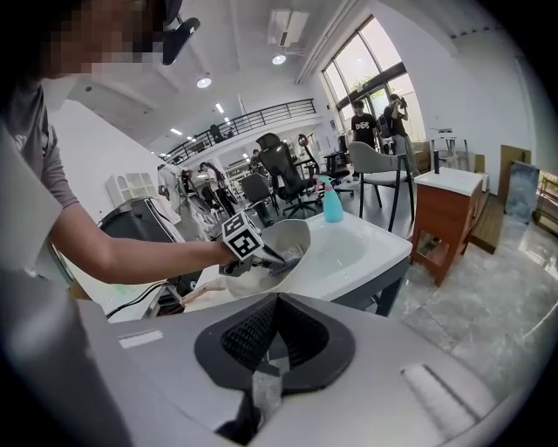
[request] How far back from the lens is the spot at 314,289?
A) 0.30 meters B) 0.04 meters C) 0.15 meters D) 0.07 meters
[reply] A) 0.30 meters
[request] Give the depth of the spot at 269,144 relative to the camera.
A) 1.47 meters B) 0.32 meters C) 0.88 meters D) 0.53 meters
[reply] A) 1.47 meters
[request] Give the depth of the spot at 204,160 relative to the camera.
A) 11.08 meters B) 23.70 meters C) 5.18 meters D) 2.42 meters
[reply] C) 5.18 meters
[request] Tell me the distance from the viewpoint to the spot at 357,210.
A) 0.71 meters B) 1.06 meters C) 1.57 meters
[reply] C) 1.57 meters
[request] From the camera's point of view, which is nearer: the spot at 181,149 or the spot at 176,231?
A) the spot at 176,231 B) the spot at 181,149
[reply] A) the spot at 176,231
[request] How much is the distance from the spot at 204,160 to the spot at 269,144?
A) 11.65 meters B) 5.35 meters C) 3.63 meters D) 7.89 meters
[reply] B) 5.35 meters
